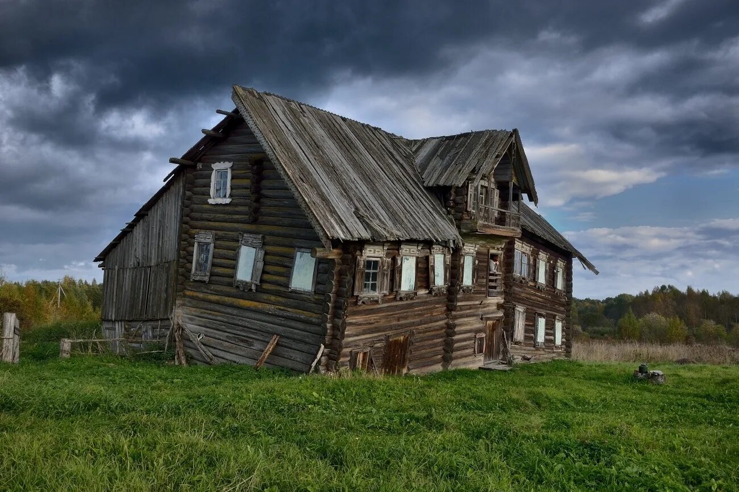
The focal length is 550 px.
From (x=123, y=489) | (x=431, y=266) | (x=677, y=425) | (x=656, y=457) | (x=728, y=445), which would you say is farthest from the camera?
(x=431, y=266)

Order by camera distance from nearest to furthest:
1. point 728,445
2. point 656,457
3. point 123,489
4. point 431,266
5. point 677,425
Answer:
point 123,489 → point 656,457 → point 728,445 → point 677,425 → point 431,266

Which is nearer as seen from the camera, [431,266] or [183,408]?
[183,408]

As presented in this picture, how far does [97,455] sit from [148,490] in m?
1.50

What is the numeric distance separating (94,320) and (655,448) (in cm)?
3416

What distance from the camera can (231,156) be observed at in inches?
733

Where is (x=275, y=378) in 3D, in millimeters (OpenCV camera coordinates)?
(-2424, 3441, 14289)

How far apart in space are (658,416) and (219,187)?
14.9m

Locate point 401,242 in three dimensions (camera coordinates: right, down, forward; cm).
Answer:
(100, -10, 1742)

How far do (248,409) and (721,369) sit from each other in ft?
81.5

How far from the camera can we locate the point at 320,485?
6715 mm

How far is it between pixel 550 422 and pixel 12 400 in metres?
10.0

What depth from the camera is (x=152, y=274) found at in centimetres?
2142

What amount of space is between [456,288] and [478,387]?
562cm

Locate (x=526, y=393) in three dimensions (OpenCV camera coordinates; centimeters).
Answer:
(413, 388, 1450)

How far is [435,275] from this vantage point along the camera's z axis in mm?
19453

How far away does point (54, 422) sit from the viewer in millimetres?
8969

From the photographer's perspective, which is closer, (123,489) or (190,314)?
(123,489)

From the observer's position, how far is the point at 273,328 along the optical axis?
16.7 m

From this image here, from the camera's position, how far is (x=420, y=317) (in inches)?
752

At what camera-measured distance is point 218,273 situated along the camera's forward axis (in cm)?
1856

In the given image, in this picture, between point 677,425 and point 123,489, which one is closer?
point 123,489

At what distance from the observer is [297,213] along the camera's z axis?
16.3 metres
